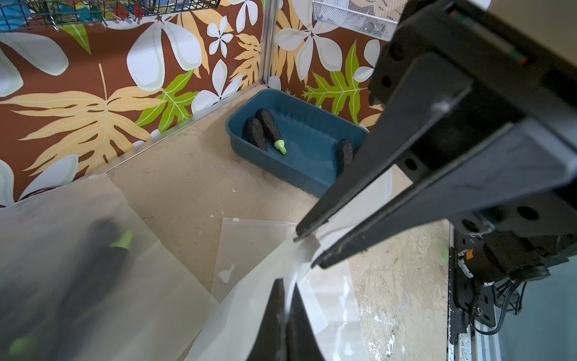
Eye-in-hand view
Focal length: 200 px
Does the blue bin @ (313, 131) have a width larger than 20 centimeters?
Yep
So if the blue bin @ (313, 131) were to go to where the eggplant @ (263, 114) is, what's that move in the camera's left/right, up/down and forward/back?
Left: 14.8 centimeters, up: 3.2 centimeters, back: 5.0 centimeters
